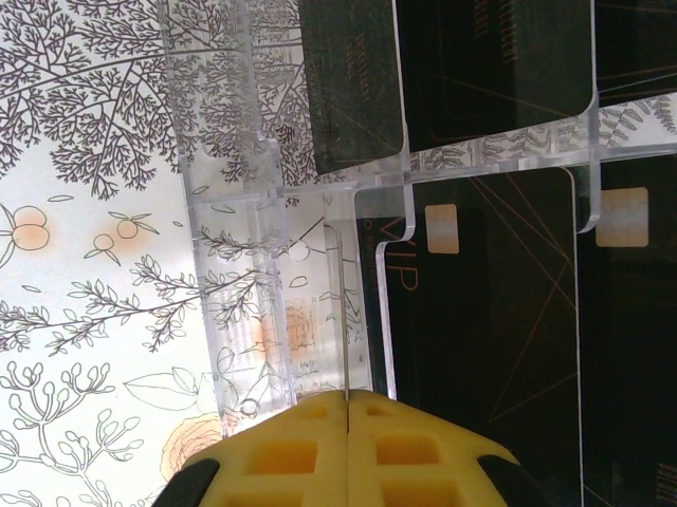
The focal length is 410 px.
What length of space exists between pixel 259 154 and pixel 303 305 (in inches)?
2.29

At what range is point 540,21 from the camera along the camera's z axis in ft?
0.239

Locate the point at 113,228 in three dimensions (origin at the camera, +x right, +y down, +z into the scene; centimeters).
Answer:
(-7.9, -0.8, 14.2)

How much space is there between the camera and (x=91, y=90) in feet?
0.446

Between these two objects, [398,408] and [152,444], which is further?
[152,444]

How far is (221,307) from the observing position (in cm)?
15.2

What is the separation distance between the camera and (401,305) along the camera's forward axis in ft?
0.344

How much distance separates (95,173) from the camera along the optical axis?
0.139 metres

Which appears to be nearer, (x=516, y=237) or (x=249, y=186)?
(x=516, y=237)

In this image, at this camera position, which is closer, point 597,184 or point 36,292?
point 597,184

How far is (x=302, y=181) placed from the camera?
15.2 centimetres

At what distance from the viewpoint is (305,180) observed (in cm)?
15.2

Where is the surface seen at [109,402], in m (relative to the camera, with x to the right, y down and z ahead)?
(-0.084, 0.054, 0.148)

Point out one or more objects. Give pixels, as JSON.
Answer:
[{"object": "clear plastic tiered rack", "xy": [226, 211]}]

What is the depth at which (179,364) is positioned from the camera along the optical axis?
0.151 metres

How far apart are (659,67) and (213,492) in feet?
0.305

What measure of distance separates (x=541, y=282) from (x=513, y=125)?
0.100 ft
